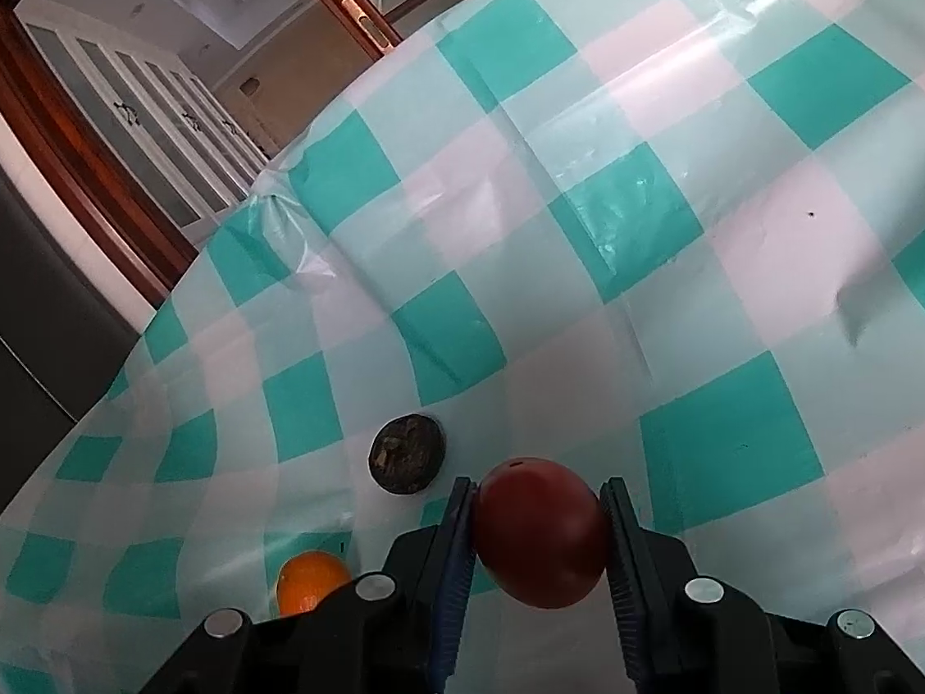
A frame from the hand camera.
For the small dark round fruit at (537,522) to have a smaller x coordinate than the tomato at (310,575), which way must the x-axis increase across the image: right or left? left
Were both items moved onto the same ray from the camera without changing their distances, which would be the occluder, the small dark round fruit at (537,522) or the tomato at (310,575)? the small dark round fruit
Would the small dark round fruit at (537,522) need a longer hook than the tomato at (310,575) to pull it in to the camera? no
Turned a quarter turn counterclockwise, would the tomato at (310,575) sit above the small dark round fruit at (537,522) in the picture? no
